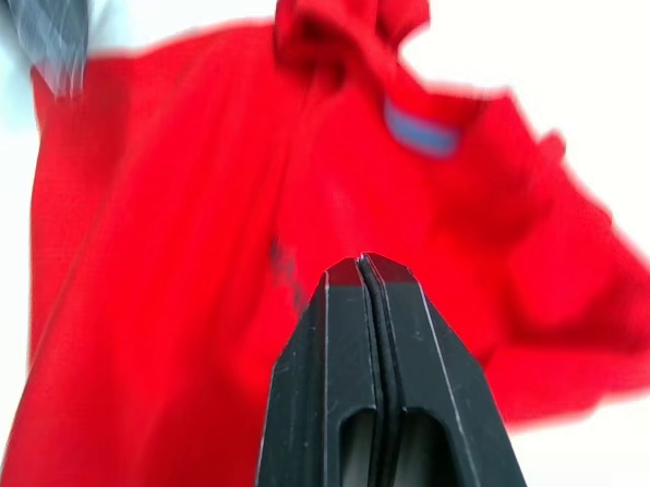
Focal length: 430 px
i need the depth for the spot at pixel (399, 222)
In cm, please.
17

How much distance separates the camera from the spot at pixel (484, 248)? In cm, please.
16

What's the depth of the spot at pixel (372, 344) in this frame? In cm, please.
6

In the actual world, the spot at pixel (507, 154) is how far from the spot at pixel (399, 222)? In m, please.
0.05

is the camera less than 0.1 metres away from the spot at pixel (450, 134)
No.

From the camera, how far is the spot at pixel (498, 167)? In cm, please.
17

